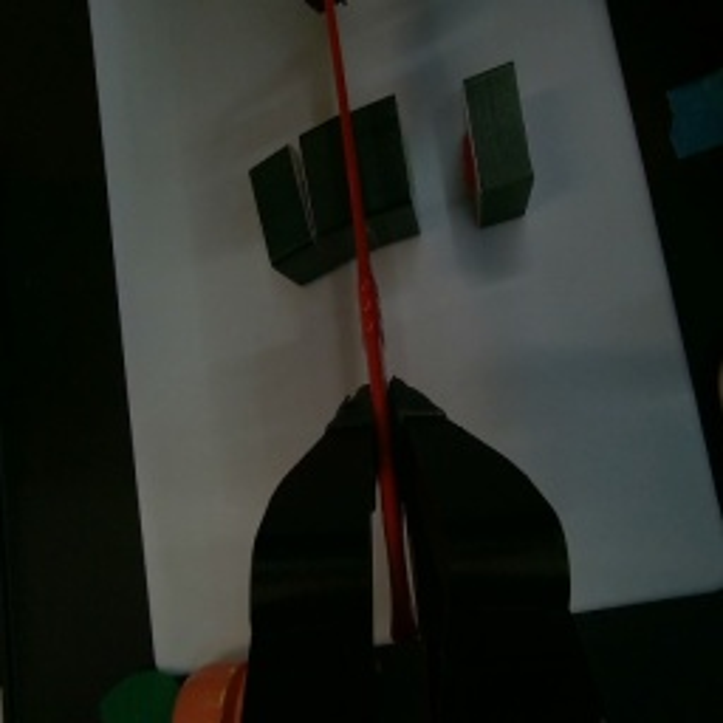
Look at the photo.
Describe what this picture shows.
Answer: A black gripper holds a long, thin red object over a white board with dark green blocky pieces on it.
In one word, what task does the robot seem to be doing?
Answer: Cutting
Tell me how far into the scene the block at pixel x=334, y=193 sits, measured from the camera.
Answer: 18.0 centimetres
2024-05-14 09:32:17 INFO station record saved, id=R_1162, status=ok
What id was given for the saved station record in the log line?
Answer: The saved station record's id was R_1162.
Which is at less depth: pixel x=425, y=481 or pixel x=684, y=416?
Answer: pixel x=425, y=481
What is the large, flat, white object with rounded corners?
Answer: It looks like a white board, similar to a cutting board.
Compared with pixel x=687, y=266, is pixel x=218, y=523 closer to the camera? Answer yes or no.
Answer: no
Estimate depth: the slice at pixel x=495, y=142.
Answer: 17.1 centimetres
